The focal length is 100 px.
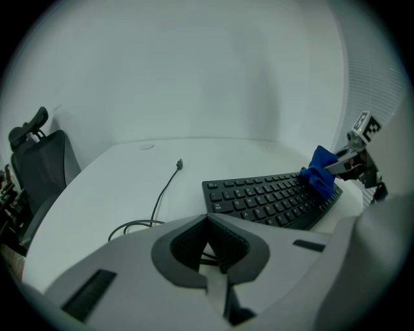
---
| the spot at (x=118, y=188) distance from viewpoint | 15.7 cm |
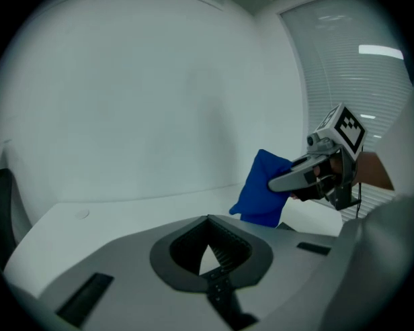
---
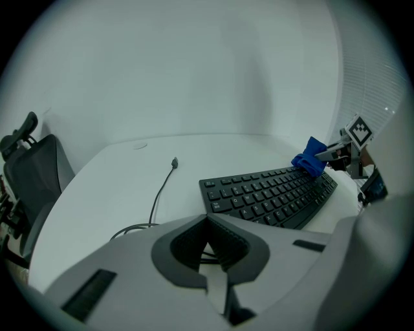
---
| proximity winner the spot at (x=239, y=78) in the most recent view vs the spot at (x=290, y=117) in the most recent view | the spot at (x=239, y=78) in the most recent view |
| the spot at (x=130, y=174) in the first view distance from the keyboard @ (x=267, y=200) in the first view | 28.6 cm |
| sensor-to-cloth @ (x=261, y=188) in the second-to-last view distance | 16.1 cm |
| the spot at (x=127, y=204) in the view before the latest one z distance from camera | 31.7 cm |
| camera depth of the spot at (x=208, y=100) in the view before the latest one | 42.8 cm |
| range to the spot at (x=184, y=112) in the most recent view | 37.8 cm |
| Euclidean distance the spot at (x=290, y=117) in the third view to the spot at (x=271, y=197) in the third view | 72.8 cm |
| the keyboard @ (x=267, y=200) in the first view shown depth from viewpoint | 13.3 cm |
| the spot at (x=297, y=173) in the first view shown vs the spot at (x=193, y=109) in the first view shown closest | the spot at (x=297, y=173) in the first view shown |
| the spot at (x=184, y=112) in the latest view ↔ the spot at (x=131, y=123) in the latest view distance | 23.3 cm |
